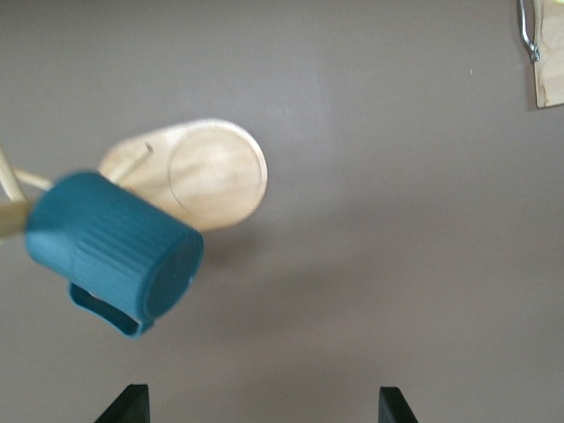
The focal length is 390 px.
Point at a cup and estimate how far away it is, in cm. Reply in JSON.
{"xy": [106, 252], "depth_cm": 25.0}
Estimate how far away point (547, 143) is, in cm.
54.1
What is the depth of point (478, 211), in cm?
55.2
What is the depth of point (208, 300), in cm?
54.2
